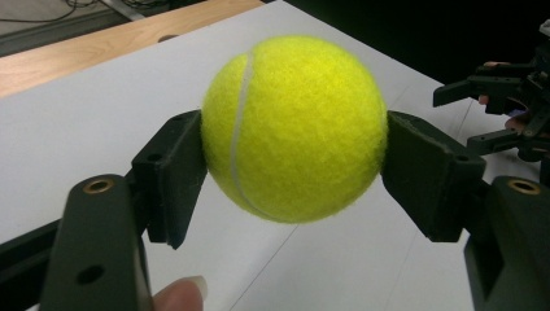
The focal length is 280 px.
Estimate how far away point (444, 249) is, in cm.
26.5
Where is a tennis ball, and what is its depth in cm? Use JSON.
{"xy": [295, 126], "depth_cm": 8.3}
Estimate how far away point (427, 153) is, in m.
0.082
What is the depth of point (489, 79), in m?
0.322
